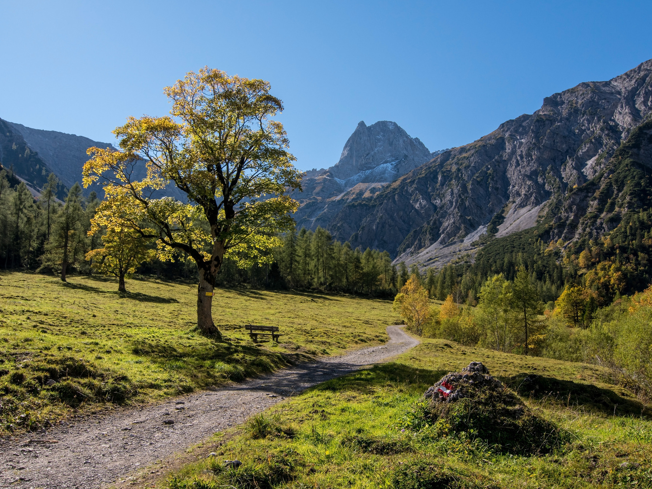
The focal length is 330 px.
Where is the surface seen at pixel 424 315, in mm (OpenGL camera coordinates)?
(18744, -13479, -63087)

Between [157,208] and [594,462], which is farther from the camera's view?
[157,208]

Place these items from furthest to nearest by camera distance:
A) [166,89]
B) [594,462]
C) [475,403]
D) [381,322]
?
[381,322] > [166,89] > [475,403] > [594,462]

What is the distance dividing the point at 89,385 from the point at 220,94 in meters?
18.2

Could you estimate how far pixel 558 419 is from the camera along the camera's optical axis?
9432 mm

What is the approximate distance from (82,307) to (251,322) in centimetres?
1519

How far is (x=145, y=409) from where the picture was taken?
36.5 ft

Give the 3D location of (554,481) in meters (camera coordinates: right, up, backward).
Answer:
(4.31, -4.47, -6.20)

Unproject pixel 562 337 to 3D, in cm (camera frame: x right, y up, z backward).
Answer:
(4770, -1880, -6645)

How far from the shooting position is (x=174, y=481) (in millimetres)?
6148

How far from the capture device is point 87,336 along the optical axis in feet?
61.9

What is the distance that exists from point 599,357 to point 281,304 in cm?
5511

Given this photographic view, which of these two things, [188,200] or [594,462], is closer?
[594,462]

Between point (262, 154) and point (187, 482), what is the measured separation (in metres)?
19.5

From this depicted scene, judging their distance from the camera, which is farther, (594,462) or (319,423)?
(319,423)

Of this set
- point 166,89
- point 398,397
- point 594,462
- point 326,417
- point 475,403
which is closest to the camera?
point 594,462

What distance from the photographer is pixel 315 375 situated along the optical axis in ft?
61.4

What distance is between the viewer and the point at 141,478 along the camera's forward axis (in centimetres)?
662

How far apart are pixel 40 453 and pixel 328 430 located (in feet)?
21.7

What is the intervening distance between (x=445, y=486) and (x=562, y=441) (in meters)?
4.02

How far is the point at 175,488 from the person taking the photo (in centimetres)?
598

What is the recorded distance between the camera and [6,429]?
8.38 meters

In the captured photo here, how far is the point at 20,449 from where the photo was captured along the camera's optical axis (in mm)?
7707
